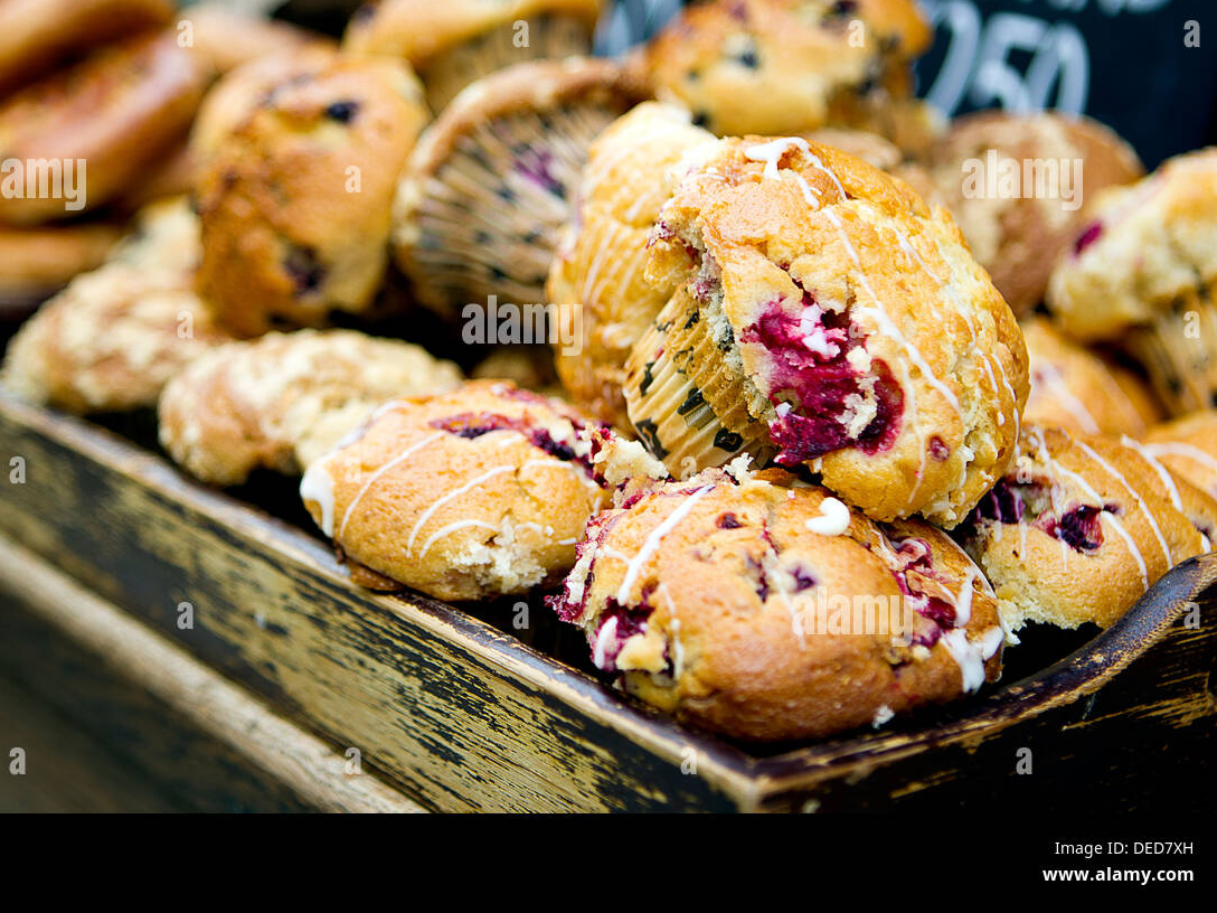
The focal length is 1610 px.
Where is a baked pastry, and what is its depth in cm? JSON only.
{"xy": [777, 608], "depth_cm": 33.0}
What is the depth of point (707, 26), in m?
0.464
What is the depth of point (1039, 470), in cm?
37.1
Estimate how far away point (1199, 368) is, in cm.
43.6
